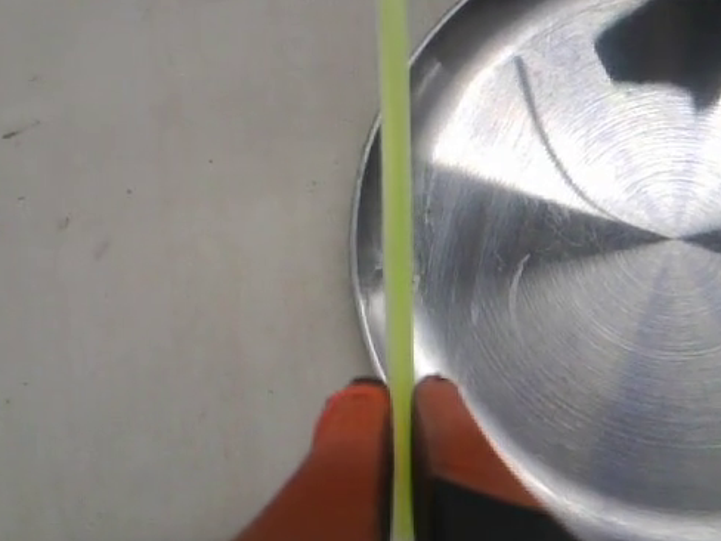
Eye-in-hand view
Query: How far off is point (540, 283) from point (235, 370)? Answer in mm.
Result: roughly 143 mm
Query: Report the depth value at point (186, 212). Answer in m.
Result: Roughly 0.352 m from the viewpoint.
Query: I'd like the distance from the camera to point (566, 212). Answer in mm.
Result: Maybe 297 mm.
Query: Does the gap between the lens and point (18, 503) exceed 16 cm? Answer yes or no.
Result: yes
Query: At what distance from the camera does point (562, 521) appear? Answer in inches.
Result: That's 11.2 in.
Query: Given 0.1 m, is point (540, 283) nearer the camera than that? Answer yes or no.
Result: no
